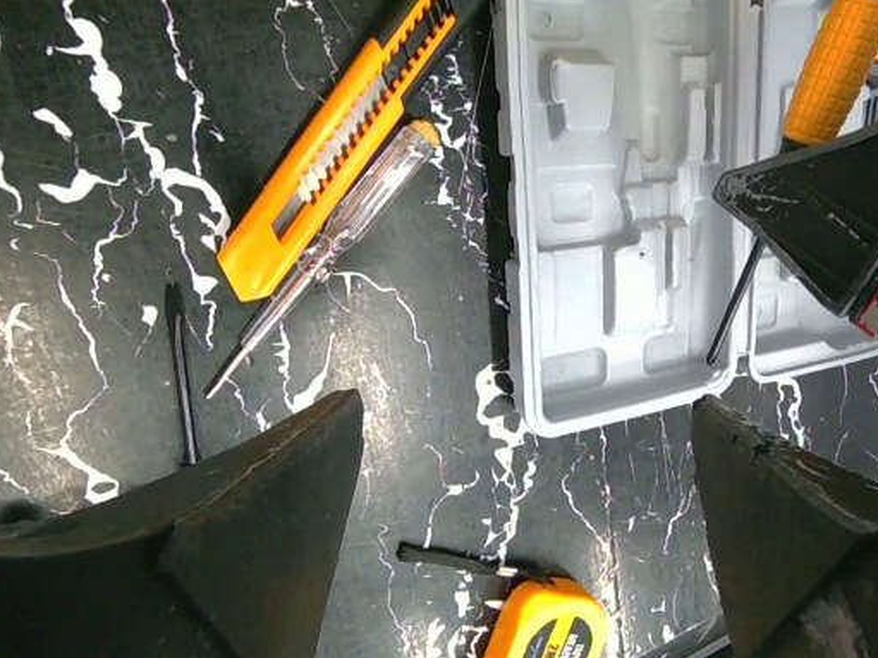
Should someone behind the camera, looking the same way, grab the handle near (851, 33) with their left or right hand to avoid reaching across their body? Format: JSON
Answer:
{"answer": "right"}
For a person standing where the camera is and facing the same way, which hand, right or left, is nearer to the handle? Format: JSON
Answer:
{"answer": "right"}
